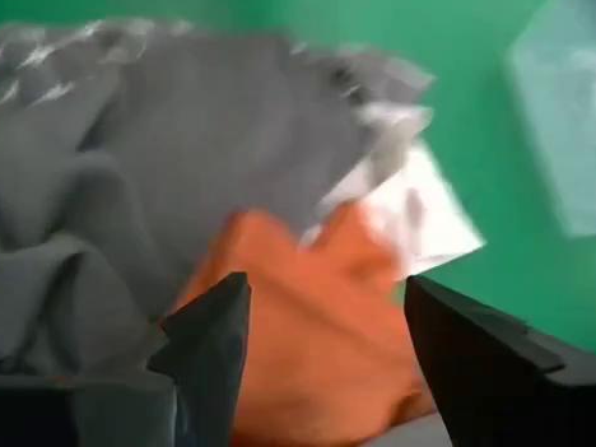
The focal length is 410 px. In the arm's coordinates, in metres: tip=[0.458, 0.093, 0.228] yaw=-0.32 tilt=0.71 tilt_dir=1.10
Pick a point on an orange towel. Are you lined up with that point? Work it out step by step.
Orange towel: pixel (302, 306)
Spot straight below the gripper: (299, 316)
Error right in the image ≈ 0.001 m
Error up in the image ≈ 0.004 m
Image right, in the arm's axes = (cos(yaw), sin(yaw)) = (cos(-0.32), sin(-0.32)) = (0.949, -0.315)
Image up, in the arm's axes = (-sin(yaw), cos(yaw)) = (0.315, 0.949)
Move = error right × image right + error up × image up = 0.001 × (0.949, -0.315) + 0.004 × (0.315, 0.949) = (0.002, 0.003) m
Goal = tip + move = (0.458, 0.093) + (0.002, 0.003) = (0.460, 0.096) m
Length of the move = √(0.002² + 0.003²) = 0.004 m
Lined up (within 0.02 m)? 0.004 < 0.02, so yes
